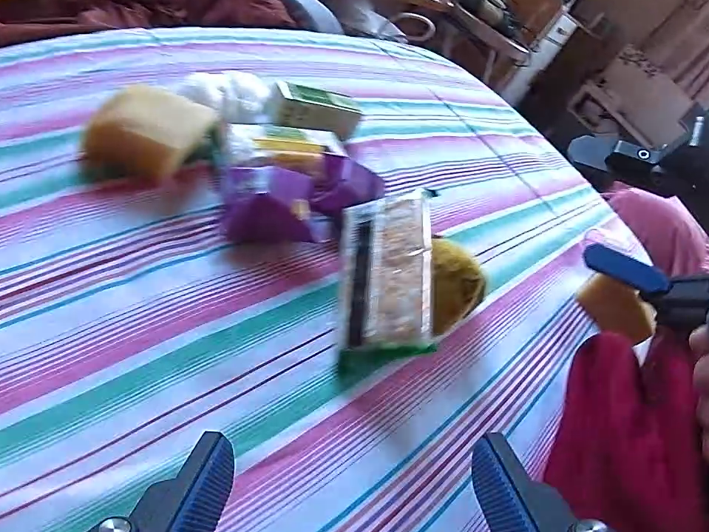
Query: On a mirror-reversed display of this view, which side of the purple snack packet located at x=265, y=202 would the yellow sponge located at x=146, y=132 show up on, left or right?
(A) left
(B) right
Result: B
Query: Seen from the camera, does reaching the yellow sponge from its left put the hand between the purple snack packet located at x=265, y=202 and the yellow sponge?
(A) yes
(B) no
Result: B
